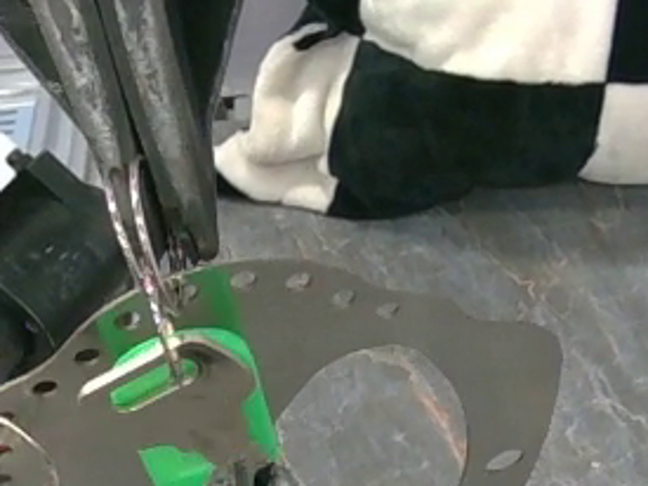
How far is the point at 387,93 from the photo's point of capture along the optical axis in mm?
574

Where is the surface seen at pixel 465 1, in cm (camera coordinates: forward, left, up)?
(53.1, -6.9, 11.8)

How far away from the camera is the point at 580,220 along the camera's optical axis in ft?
2.080

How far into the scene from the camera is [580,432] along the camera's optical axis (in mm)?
530

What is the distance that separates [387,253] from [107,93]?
0.481 meters

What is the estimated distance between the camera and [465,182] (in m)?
0.602

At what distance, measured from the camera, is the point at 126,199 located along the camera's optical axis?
146 mm

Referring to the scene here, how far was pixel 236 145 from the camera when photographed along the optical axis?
25.49 inches

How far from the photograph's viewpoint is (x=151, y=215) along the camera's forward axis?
0.148 metres

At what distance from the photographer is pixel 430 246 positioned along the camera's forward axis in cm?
62.3

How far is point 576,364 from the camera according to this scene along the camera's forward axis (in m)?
0.559

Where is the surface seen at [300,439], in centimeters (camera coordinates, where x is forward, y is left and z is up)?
(53.0, 1.3, -10.4)

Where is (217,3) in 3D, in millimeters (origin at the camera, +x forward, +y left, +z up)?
(188, 19, 42)
